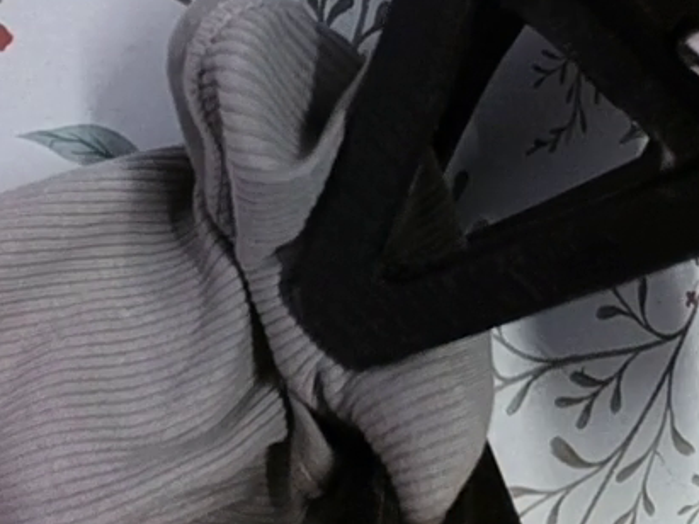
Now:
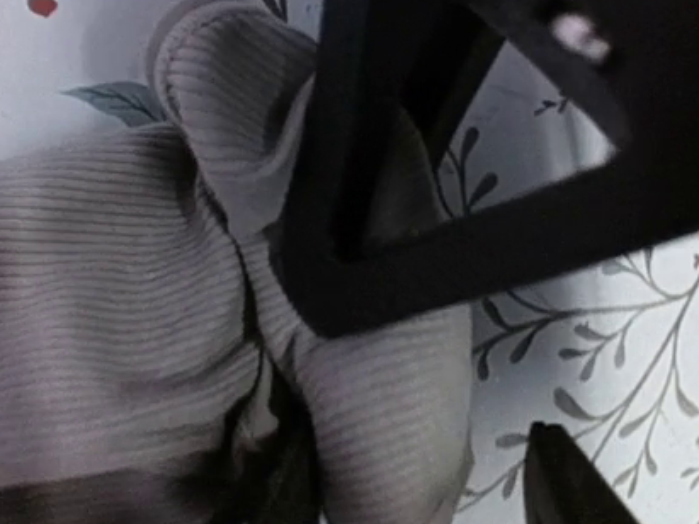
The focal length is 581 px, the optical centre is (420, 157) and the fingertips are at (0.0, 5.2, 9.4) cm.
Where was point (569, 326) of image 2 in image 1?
[565, 373]
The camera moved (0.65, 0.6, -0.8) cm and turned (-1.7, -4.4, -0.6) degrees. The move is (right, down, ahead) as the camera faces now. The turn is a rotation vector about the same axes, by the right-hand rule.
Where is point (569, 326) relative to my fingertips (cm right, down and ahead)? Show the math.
Match in image 1: (565, 373)
Lens distortion: large, but it has little effect on this depth
With the camera's turn undone = (565, 373) rotated by (1.7, 4.4, 0.6) degrees = (609, 360)
Parallax in x = 609 − 569 = 40 px
Pixels from centre = 609 − 420 = 189 px
Depth = (focal length × move right − pixels from centre × move ahead) ÷ parallax = (581 × 0.65 − 189 × (-0.8)) ÷ 40 = (377.65 − (-151.2)) ÷ 40 = 528.85 ÷ 40 = 13.2 cm
Right of the camera ≈ 3.6 cm
Down from the camera ≈ 4.0 cm
From the fingertips = (right, down, depth) − fingertips = (3.6, 4.0, 13.2) − (0.0, 5.2, 9.4) = (3.6, -1.2, 3.8) cm
Between the fingers? no
